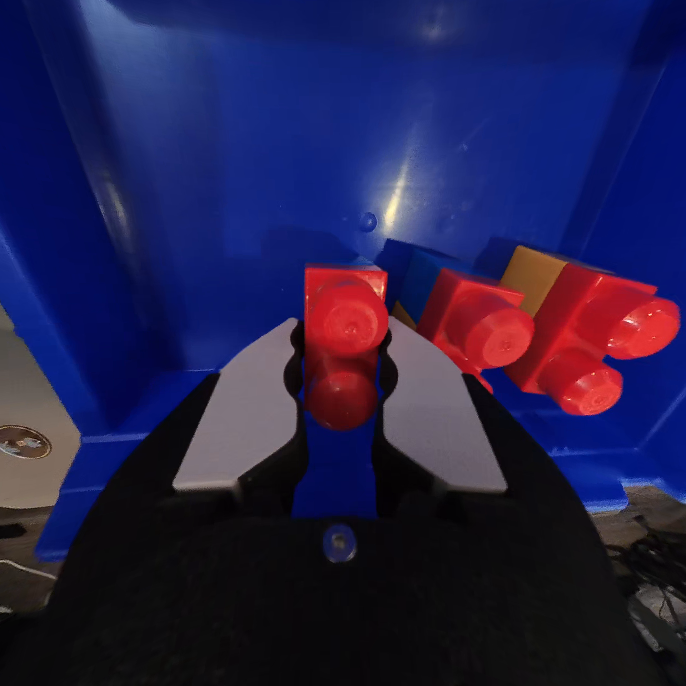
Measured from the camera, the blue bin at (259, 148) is 0.135 metres away.
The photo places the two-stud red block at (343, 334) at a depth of 0.097 metres.
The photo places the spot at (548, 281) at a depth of 0.143 metres.
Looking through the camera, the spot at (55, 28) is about 0.109 metres away.
